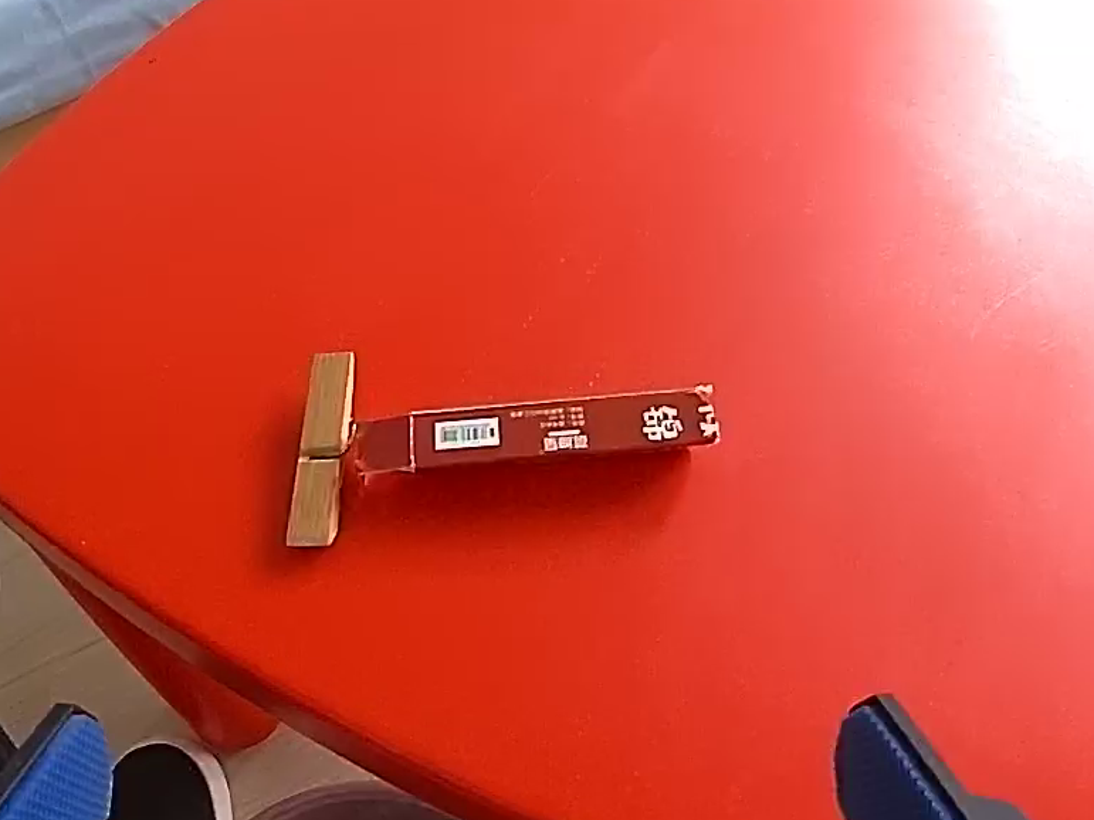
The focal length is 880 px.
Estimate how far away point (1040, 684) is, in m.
0.180
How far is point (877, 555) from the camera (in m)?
0.206
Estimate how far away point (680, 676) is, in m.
0.196
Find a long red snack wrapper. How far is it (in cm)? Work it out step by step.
Position in the image: (612, 422)
Edges: (353, 447), (715, 415)
Span in the image = sqrt((715 - 353)^2 + (447 - 415)^2) = 363 px
Real span: about 9.3 cm
Depth = focal length * real span / span in the image = 880 * 9.3 / 363 = 22.5 cm
